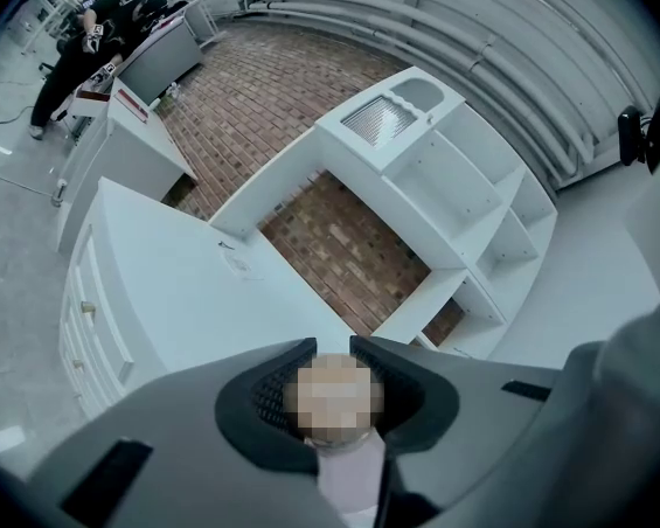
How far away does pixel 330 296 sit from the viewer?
0.796 m

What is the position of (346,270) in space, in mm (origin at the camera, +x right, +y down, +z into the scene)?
(74, 30, 799)

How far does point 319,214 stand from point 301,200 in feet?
0.378

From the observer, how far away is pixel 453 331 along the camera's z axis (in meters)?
0.675

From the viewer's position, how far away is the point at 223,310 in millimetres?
303

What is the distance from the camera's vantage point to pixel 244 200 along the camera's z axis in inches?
22.24

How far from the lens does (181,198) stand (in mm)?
856

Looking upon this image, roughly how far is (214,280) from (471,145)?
118.6 cm

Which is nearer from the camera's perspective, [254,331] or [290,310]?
[254,331]

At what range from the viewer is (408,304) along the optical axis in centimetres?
65.5

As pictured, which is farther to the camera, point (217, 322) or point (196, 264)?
point (196, 264)

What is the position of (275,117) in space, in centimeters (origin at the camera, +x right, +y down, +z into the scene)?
(-33.9, -90.3, 86.0)

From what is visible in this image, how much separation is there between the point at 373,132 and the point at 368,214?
369 mm

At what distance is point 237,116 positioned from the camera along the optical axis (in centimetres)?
87.2

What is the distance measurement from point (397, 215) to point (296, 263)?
0.485m

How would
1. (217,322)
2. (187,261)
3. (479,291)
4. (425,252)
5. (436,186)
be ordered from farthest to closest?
(436,186)
(425,252)
(479,291)
(187,261)
(217,322)

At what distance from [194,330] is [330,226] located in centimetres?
68.8

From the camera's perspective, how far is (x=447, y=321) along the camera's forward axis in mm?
738

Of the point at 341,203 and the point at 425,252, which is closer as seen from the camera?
the point at 425,252

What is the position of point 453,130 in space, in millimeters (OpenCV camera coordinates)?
(635, -672, 648)

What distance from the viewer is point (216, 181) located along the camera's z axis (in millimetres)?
852

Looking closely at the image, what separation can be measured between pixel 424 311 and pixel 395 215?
13.85 inches

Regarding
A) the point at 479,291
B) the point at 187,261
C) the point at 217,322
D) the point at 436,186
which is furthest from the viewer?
the point at 436,186
